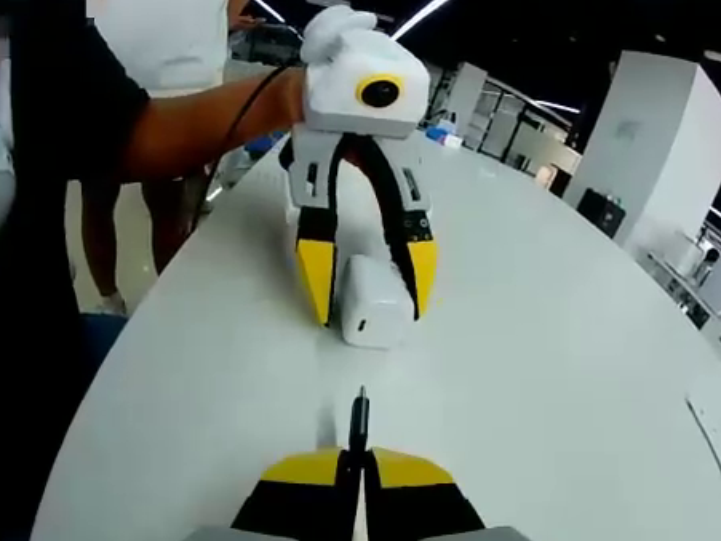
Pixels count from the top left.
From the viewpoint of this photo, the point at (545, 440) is 164 mm away.
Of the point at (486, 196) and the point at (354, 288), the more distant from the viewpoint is the point at (486, 196).
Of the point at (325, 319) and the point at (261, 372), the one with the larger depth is the point at (325, 319).
